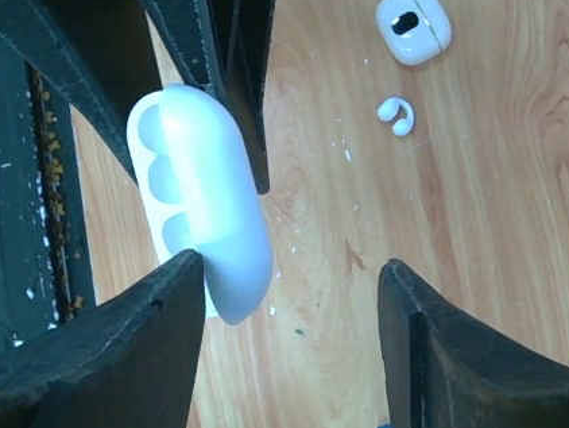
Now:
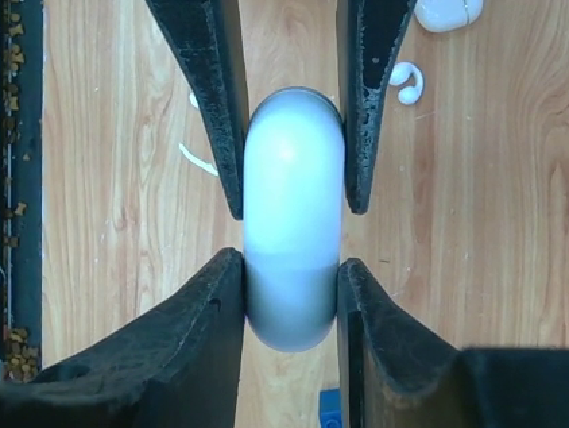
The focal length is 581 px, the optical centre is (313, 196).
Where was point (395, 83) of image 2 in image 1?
[386, 118]
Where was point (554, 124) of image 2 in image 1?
[549, 124]
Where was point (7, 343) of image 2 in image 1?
out of view
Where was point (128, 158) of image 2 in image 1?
hidden
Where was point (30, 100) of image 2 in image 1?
[73, 204]
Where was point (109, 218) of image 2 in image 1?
hidden
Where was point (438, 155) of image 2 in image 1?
[443, 177]
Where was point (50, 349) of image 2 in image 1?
hidden
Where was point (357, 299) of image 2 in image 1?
on the gripper
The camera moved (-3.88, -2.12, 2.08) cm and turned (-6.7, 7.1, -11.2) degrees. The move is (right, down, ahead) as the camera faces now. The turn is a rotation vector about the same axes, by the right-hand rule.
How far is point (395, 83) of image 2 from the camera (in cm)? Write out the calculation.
Same point in image 1: (386, 118)
Lens distortion: small
Without the rotation = (386, 118) rotated by (6.7, -7.1, 11.2) degrees = (335, 58)
Parallax in x = 335 - 395 = -60 px
Pixels from centre = 335 - 313 = 22 px
Depth = (focal length * move right - pixels from centre * move ahead) / parallax = (581 * (-3.88) - 22 * 2.08) / (-60) = (-2254.28 - 45.76) / (-60) = -2300.04 / (-60) = 38.3 cm
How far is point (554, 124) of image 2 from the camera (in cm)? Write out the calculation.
Same point in image 1: (549, 124)
Lens distortion: small
Without the rotation = (549, 124) rotated by (6.7, -7.1, 11.2) degrees = (488, 98)
Parallax in x = 488 - 554 = -66 px
Pixels from centre = 488 - 313 = 175 px
Depth = (focal length * move right - pixels from centre * move ahead) / parallax = (581 * (-3.88) - 175 * 2.08) / (-66) = (-2254.28 - 364) / (-66) = -2618.28 / (-66) = 39.7 cm
